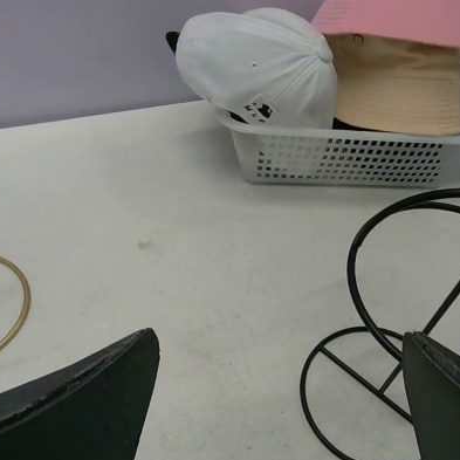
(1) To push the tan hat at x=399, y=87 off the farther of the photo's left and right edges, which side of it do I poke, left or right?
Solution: Right.
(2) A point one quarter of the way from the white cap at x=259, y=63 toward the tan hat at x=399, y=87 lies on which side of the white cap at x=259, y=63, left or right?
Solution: Right.
